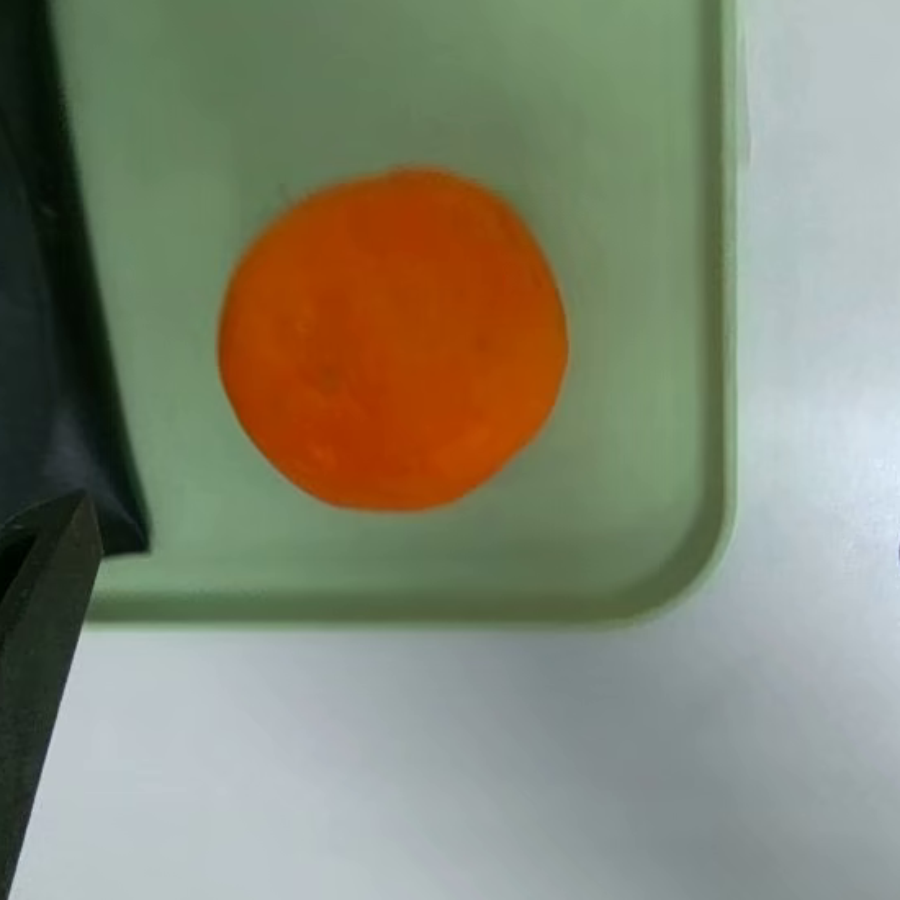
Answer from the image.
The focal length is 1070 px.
Point to the fruit. (391,336)
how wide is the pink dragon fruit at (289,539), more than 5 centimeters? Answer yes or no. I can't see the pink dragon fruit here.
